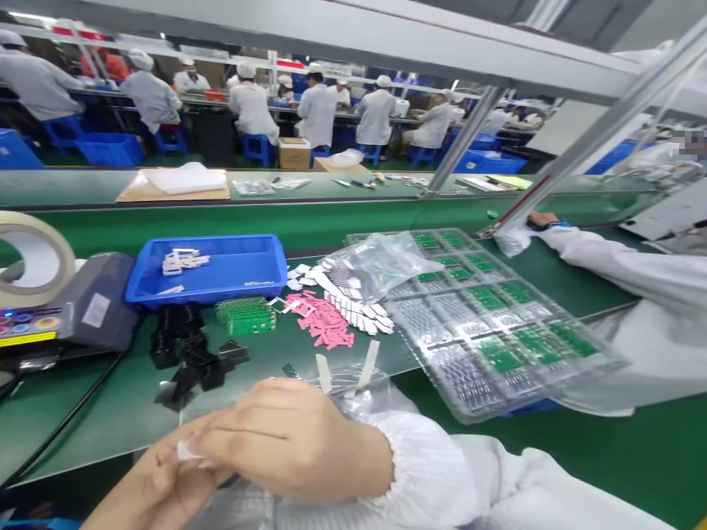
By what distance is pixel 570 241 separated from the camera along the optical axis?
804 mm

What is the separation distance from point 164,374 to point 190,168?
988mm

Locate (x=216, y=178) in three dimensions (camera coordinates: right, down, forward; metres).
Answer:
(-0.534, -0.451, 0.817)

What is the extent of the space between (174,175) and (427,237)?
94.2 cm

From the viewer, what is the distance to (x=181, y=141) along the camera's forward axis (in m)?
2.671

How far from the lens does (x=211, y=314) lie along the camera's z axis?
1.239 ft

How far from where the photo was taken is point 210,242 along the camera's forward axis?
45.8cm

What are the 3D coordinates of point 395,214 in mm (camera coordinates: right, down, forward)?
(177, -296, 1034)

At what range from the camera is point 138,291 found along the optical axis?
1.091ft

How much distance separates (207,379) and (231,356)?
4.6 cm

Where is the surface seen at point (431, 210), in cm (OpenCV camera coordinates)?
(34.6, -33.3, 108.9)

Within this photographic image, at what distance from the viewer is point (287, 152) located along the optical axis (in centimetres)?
290.0

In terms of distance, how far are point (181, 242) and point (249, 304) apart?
231mm

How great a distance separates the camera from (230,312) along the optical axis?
381mm

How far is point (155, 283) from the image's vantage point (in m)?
0.386

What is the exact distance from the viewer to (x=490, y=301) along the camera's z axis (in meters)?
0.578
